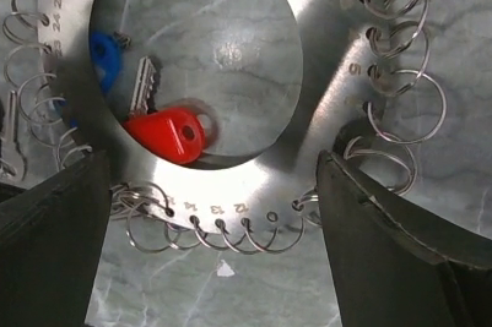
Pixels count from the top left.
[request] Move the red-headed key @ <172, 132>, not the camera: which way, horizontally, gets it centred in the image?
[reply] right
[request] If the robot picked up the red-headed key @ <172, 132>, which way would it have to carry it in the image to reach the bare silver key @ <147, 71>, down or up?
[reply] up
[request] I'm curious, is the red-headed key @ <172, 132> narrower than 1.4 inches?
[reply] Yes
[request] which way must the bare silver key @ <147, 71> travel sideways to end up centred in the photo?
[reply] right
